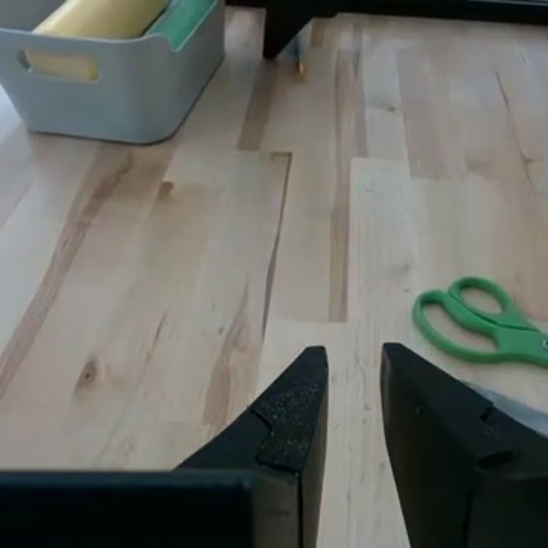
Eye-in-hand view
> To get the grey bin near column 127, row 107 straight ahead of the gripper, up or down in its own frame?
In the gripper's frame, the vertical direction toward the grey bin near column 127, row 107 is up.
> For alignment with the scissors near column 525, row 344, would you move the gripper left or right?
Confirmed: right.
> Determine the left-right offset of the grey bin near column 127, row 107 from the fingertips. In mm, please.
My estimate is 138 millimetres left.
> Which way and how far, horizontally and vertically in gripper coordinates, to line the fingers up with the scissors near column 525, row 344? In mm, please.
It's 103 millimetres right and 65 millimetres down in the gripper's frame.
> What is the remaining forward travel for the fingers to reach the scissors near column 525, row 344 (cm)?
About 13.4 centimetres.
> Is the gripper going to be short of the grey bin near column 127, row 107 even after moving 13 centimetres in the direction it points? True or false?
True.
